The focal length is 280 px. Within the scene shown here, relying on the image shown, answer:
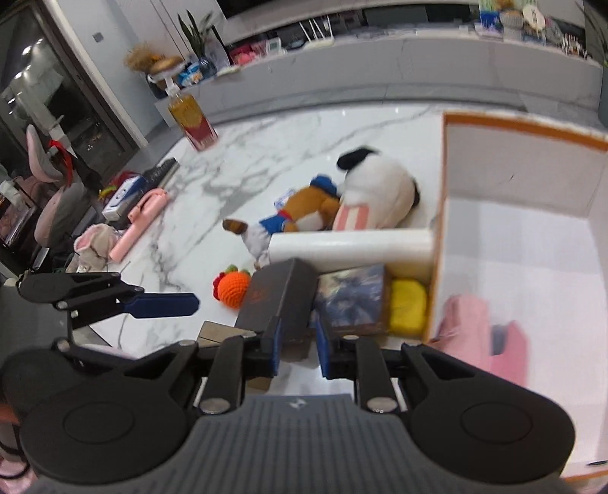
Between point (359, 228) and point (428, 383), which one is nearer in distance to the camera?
point (428, 383)

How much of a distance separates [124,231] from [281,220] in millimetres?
489

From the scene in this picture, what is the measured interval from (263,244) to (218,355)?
0.23 metres

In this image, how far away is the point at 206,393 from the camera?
0.06 meters

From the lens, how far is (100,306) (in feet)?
0.64

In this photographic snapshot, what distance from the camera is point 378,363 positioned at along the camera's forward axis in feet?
0.26

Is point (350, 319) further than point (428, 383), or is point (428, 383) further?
point (350, 319)

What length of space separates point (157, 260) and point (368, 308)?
0.41m

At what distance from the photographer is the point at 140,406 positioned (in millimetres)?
50

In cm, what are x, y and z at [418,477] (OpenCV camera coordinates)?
(1.9, 3.7, 3.5)

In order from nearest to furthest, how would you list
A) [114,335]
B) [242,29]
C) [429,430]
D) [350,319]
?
[429,430] < [350,319] < [114,335] < [242,29]

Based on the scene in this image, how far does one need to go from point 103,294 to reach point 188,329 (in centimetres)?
16.5

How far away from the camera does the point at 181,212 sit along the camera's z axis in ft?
1.75

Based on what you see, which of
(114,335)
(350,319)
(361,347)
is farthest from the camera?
(114,335)

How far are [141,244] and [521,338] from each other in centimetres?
62.2

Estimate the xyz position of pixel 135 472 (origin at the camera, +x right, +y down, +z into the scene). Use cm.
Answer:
(-3.0, 3.7, 3.2)

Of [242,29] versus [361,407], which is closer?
[361,407]

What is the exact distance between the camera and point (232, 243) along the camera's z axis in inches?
16.90

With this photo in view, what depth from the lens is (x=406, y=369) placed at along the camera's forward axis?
0.08 meters

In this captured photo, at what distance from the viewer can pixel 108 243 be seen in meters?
0.53

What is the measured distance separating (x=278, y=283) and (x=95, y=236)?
533 millimetres

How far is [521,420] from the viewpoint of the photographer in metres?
0.04

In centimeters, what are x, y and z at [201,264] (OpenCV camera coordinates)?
(-16.6, 0.5, 42.1)
